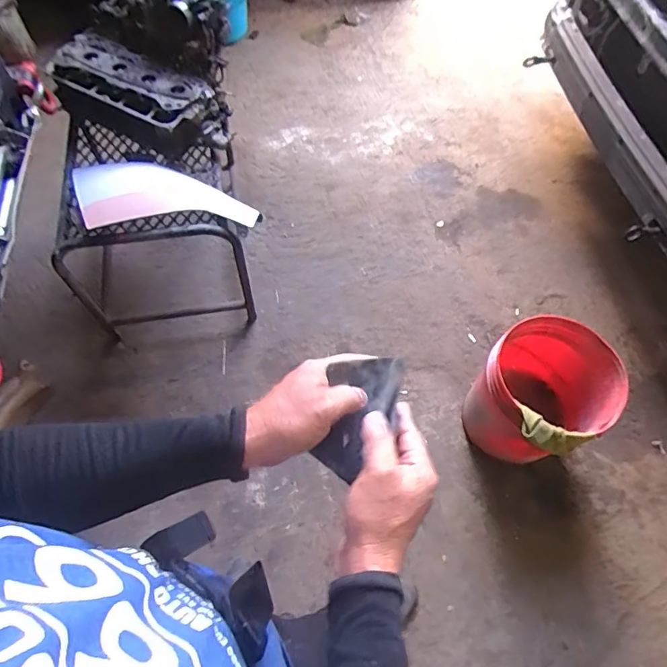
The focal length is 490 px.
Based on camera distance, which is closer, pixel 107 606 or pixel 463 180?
pixel 107 606

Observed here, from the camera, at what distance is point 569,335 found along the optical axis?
1.266 meters

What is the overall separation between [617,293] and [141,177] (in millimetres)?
1584

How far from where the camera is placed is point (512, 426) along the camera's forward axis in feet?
3.820

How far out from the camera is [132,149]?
1322 millimetres

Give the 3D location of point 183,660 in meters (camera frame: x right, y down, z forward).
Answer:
(-0.090, 0.196, 0.291)

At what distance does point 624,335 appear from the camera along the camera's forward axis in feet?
5.410

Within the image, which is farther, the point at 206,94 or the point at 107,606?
the point at 206,94

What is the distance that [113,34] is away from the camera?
131.4 centimetres

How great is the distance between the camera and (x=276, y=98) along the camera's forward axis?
7.376 feet

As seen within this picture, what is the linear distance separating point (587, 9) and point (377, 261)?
1085 millimetres

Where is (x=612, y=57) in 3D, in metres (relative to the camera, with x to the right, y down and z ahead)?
(0.888, -0.878, 1.549)

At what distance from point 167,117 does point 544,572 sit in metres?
1.509

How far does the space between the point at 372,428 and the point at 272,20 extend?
2.700 meters

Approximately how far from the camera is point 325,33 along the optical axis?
246.2 cm

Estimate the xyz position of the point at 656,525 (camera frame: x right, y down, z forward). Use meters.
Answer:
(0.905, 0.538, 1.365)

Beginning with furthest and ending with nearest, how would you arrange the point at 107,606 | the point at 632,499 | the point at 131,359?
1. the point at 131,359
2. the point at 632,499
3. the point at 107,606

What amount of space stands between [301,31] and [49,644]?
2822 millimetres

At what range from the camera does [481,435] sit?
1.295 metres

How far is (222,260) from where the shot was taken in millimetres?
1764

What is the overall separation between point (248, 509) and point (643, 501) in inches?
44.24

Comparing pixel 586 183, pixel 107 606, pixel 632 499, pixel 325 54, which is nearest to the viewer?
pixel 107 606
